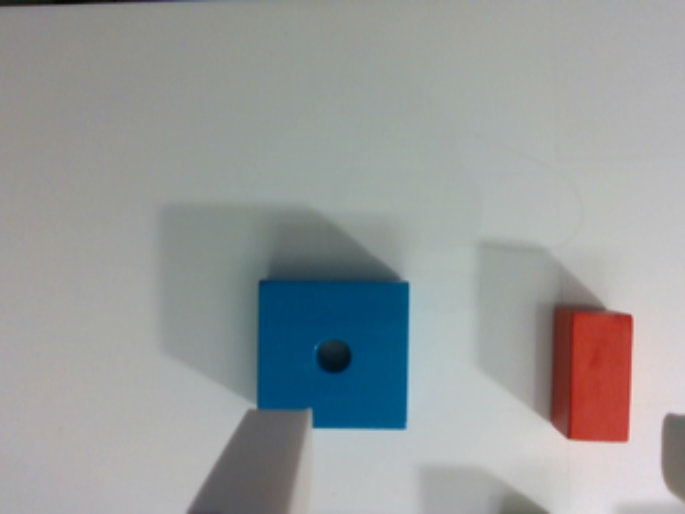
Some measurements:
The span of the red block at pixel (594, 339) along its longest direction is 6.0 cm.
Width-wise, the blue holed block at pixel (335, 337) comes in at 6.8 cm.
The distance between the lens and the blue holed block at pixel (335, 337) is 30.4 cm.
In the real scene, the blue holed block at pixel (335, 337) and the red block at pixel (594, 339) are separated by 11.9 cm, point to point.
